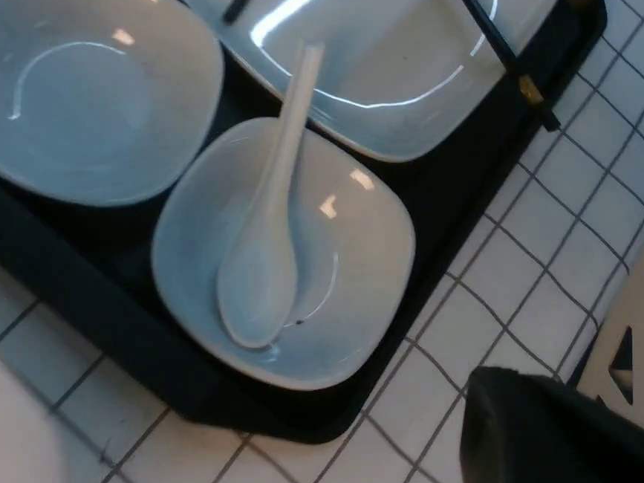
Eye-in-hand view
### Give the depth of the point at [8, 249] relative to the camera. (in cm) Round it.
about 28 cm

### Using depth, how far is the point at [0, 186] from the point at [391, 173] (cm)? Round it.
about 21 cm

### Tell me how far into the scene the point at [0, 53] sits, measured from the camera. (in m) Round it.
about 0.32 m

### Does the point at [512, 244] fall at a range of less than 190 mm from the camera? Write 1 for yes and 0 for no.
0

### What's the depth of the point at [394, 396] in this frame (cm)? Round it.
about 36 cm

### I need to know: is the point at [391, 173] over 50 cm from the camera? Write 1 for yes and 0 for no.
0

